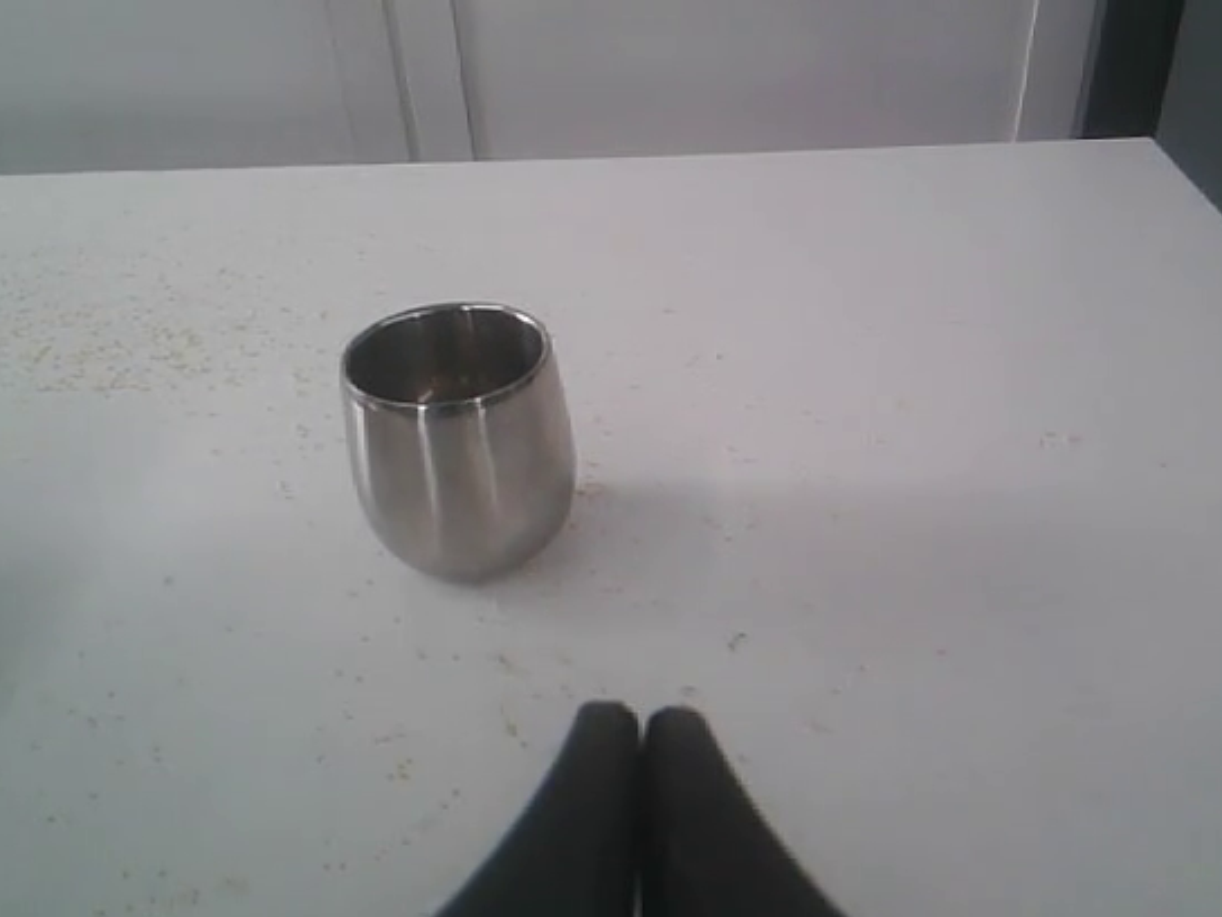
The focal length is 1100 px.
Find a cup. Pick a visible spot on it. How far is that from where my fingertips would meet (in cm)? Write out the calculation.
Where the fingertips would meet: at (636, 784), depth ≈ 12.0 cm
Cup: at (459, 450), depth ≈ 35.3 cm
Ahead = object depth − fingertip depth = 35.3 − 12.0 = 23.3 cm
Right of the fingertips ≈ -5.8 cm
Down from the fingertips ≈ -4.5 cm
Distance = √(ahead² + right² + down²) = √(23.3² + (-5.8)² + (-4.5)²) = 24.4 cm
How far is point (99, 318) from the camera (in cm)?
57.5
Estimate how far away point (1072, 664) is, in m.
0.344
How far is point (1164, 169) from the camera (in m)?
0.638
